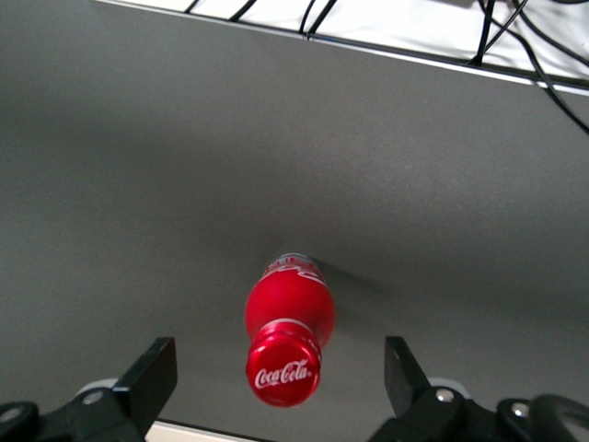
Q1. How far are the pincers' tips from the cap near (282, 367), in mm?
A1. From the end effector fingertips to the cap near (282, 367) it is 17 millimetres.

